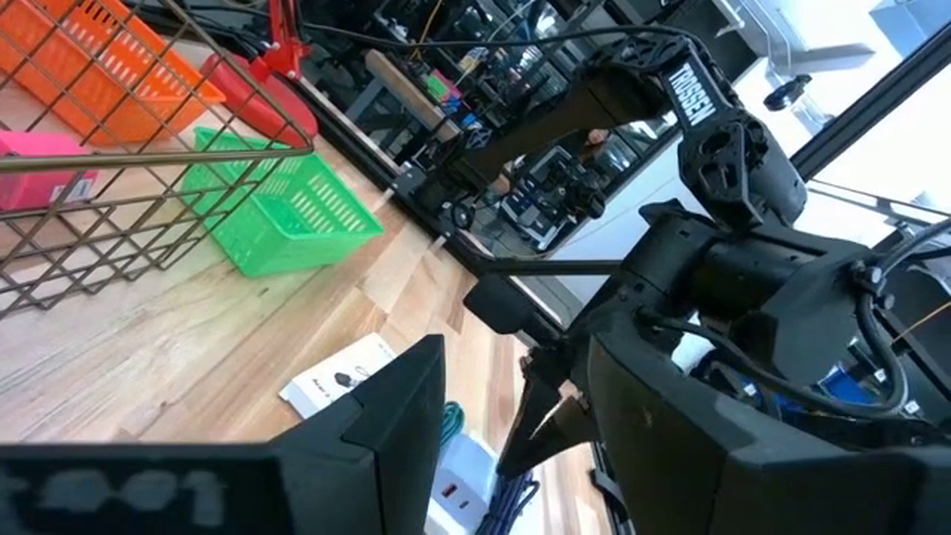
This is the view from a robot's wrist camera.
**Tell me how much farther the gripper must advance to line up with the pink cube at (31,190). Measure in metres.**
around 0.154 metres

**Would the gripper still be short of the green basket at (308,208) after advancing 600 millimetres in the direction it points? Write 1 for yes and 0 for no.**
0

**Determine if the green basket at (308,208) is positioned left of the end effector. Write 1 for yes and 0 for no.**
1

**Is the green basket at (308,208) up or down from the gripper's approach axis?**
down

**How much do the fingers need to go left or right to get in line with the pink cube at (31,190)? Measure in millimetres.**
247 millimetres left

